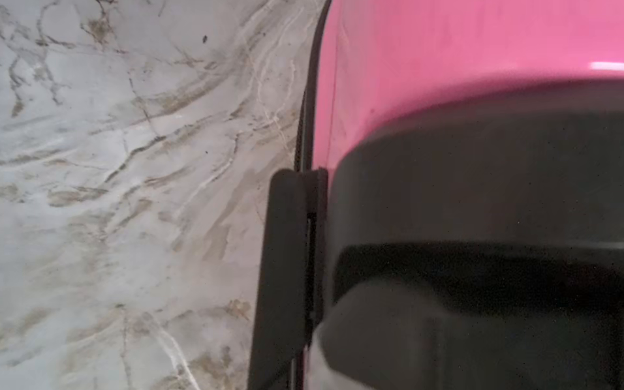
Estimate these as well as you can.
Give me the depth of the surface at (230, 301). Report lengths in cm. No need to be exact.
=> ~26 cm
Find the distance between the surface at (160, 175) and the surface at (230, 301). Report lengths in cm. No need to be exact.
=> ~7 cm
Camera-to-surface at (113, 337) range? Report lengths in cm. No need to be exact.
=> ~25 cm
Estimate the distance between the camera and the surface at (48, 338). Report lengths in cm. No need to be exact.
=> ~25 cm
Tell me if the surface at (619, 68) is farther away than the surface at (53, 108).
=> no
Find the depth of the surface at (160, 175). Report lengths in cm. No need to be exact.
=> ~27 cm
